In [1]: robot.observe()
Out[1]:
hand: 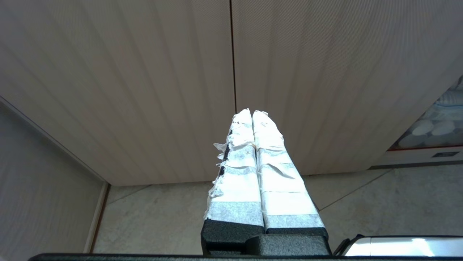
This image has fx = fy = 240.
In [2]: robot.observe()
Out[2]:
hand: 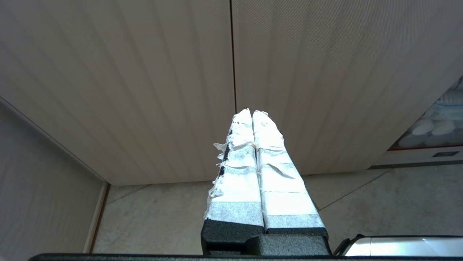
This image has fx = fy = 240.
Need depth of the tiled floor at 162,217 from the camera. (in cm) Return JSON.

{"result_cm": 77.4}

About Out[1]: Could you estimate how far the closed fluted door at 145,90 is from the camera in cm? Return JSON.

{"result_cm": 42.1}

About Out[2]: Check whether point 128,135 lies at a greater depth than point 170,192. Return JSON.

{"result": false}

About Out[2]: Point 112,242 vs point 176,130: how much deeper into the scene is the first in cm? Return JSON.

{"result_cm": 21.1}

